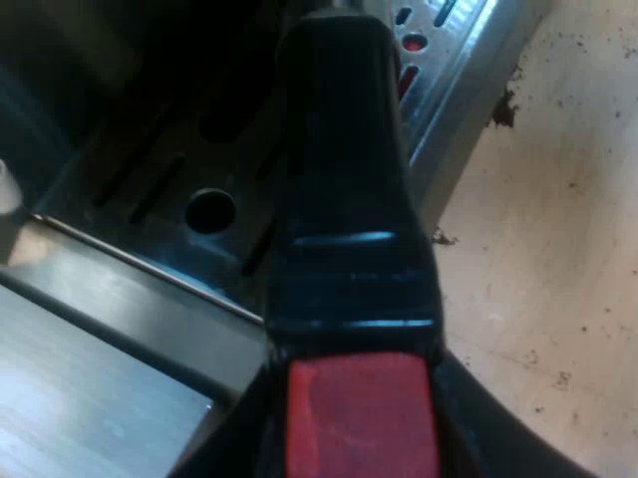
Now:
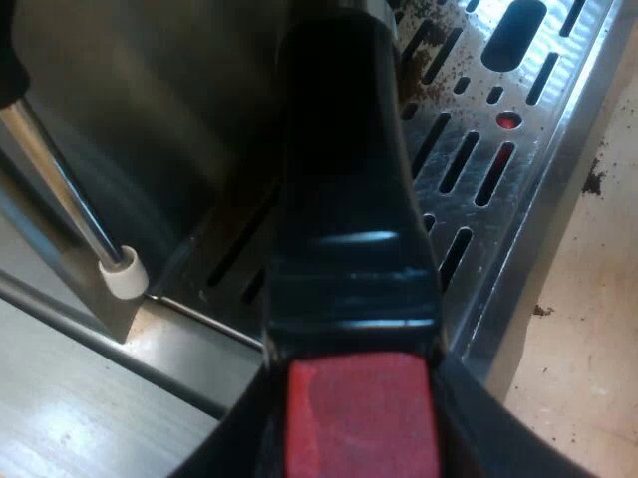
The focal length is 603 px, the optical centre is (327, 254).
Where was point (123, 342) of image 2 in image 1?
[7, 263]
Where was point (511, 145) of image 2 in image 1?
[415, 69]
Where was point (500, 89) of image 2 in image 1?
[408, 10]
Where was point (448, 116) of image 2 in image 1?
hidden
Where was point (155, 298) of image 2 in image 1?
[39, 218]
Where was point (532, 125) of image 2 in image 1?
[437, 49]
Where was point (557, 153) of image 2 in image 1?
[460, 79]
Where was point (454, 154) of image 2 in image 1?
hidden
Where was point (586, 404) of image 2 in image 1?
[481, 330]
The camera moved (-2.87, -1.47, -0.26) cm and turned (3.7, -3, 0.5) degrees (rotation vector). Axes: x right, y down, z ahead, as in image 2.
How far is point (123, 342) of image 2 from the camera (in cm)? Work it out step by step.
Same point in image 1: (7, 263)
Lens distortion: small
With the camera's turn undone = (7, 263) rotated by (-3.7, 3, -0.5) degrees = (46, 304)
Parallax in x = 46 − 123 = -77 px
Pixels from centre = 46 − 327 = -281 px
Depth = (focal length × move right − pixels from centre × move ahead) / parallax = (603 × (-2.87) − (-281) × (-0.26)) / (-77) = (-1730.61 − 73.06) / (-77) = -1803.67 / (-77) = 23.4 cm
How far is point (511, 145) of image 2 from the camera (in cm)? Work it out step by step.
Same point in image 1: (415, 69)
Lens distortion: small
With the camera's turn undone = (415, 69) rotated by (-3.7, 3, -0.5) degrees = (444, 109)
Parallax in x = 444 − 511 = -67 px
Pixels from centre = 444 − 327 = 117 px
Depth = (focal length × move right − pixels from centre × move ahead) / parallax = (603 × (-2.87) − 117 × (-0.26)) / (-67) = (-1730.61 − (-30.42)) / (-67) = -1700.19 / (-67) = 25.4 cm
